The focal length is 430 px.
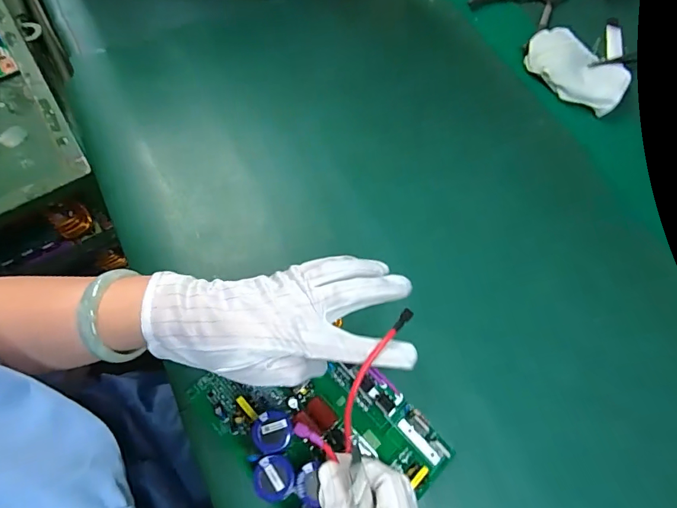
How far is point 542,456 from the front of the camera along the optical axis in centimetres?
39.2

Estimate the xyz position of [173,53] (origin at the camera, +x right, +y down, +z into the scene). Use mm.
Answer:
(-205, -250, 536)

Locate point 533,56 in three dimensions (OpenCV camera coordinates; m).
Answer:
(0.246, -0.249, 0.542)

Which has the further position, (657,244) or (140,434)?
(657,244)

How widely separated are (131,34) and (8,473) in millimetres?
510

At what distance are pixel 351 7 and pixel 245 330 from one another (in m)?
0.481

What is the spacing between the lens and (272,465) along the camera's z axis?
311 millimetres

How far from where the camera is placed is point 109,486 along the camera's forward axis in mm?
284

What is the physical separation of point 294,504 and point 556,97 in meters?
0.538

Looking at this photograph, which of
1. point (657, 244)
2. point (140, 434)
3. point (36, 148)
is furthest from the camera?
point (657, 244)

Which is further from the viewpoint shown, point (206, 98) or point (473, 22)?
point (473, 22)

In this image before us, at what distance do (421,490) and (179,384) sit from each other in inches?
8.80

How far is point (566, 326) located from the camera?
44.0 cm

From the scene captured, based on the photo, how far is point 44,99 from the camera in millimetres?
493

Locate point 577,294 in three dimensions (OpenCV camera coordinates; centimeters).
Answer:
(25.2, 4.2, 45.5)

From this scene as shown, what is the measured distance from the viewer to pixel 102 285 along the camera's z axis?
0.318 m

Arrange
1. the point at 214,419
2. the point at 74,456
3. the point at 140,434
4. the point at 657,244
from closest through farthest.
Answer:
the point at 74,456, the point at 214,419, the point at 140,434, the point at 657,244

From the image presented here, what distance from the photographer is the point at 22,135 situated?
0.480m

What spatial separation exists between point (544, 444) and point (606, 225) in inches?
10.58

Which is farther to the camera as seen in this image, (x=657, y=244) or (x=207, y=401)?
(x=657, y=244)

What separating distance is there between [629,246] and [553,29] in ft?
0.965

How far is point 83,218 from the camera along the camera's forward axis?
539 millimetres

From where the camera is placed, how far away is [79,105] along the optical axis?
19.68 inches
